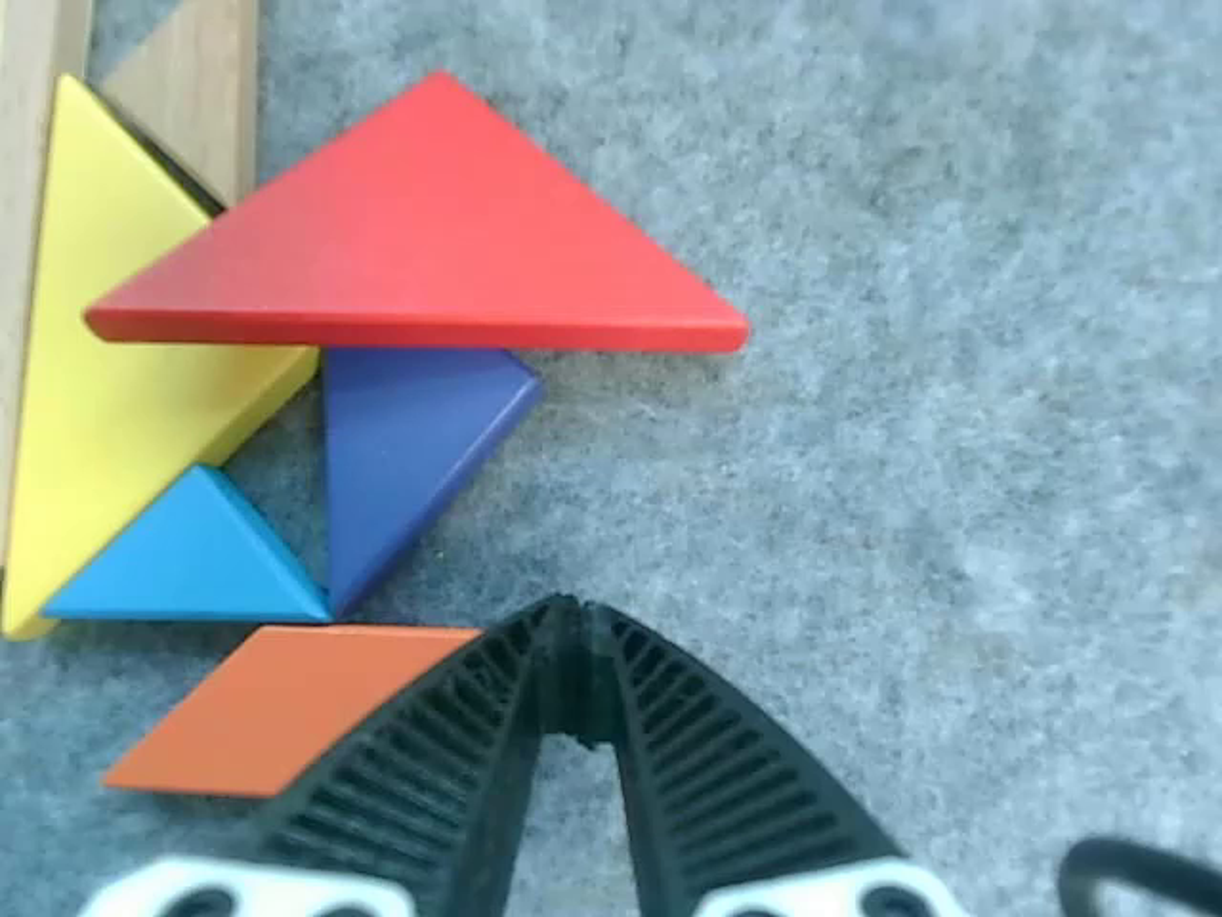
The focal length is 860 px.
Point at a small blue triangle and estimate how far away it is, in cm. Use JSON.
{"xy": [184, 556], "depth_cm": 13.3}
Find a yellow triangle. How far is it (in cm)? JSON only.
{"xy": [94, 402], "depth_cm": 13.8}
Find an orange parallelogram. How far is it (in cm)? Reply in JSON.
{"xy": [277, 709], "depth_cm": 12.7}
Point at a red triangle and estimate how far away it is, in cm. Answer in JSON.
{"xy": [413, 239], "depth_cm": 12.9}
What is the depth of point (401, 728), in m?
0.09
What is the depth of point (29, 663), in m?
0.14
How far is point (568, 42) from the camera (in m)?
0.15
